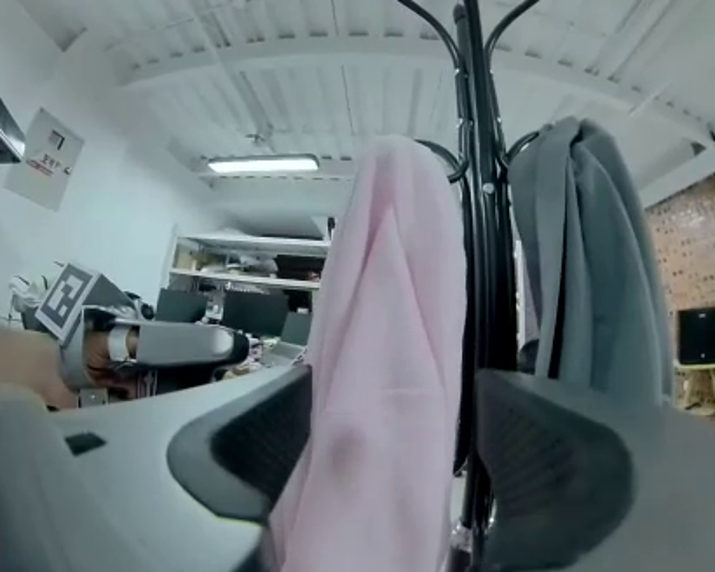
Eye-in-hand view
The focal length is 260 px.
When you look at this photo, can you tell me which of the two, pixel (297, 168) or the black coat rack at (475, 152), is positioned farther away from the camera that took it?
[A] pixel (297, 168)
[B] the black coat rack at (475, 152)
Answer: [A] pixel (297, 168)
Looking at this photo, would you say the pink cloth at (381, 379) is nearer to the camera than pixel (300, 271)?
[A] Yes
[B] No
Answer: [A] Yes
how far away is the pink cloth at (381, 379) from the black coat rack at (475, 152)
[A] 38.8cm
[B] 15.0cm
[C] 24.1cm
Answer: [C] 24.1cm
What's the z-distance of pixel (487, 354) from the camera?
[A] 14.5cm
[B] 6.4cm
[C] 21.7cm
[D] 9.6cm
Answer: [C] 21.7cm
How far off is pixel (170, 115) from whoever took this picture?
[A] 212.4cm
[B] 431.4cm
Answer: [A] 212.4cm
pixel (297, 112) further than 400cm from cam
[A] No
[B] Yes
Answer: [A] No
